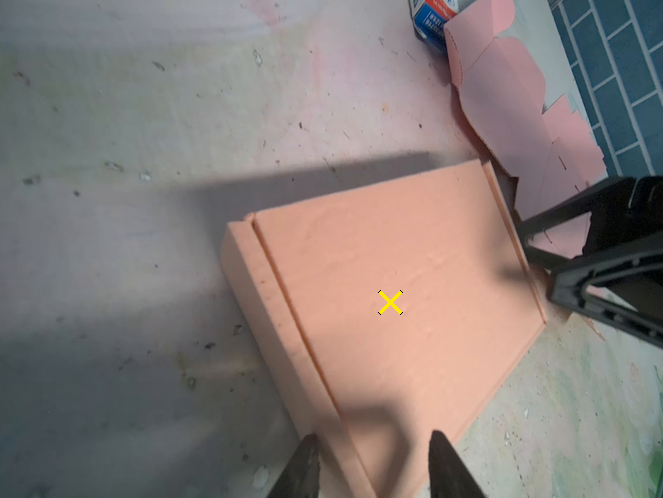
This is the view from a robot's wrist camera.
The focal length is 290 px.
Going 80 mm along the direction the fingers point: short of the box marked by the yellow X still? no
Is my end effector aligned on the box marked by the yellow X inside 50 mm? yes
